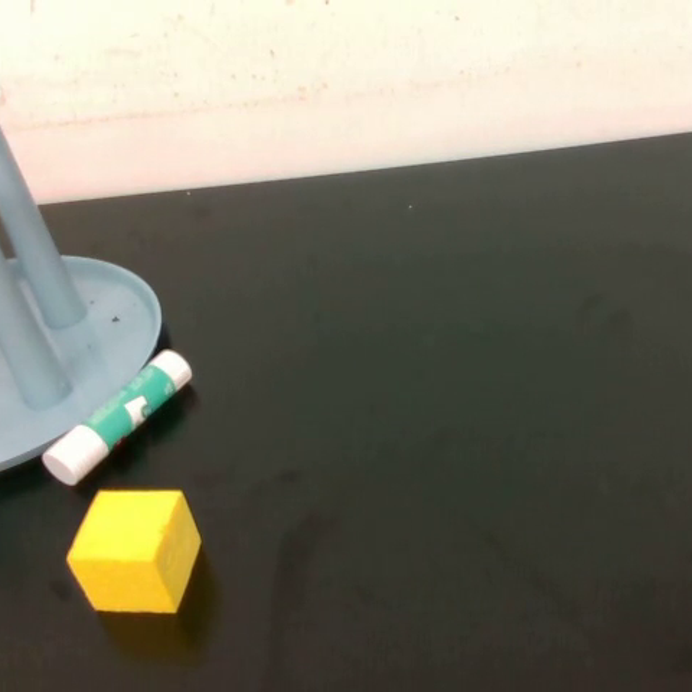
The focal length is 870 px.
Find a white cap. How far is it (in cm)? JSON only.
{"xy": [80, 450], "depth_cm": 34.3}
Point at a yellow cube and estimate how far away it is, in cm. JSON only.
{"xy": [134, 548], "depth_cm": 28.8}
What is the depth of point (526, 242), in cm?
44.9
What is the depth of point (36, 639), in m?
0.293
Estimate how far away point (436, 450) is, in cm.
34.6
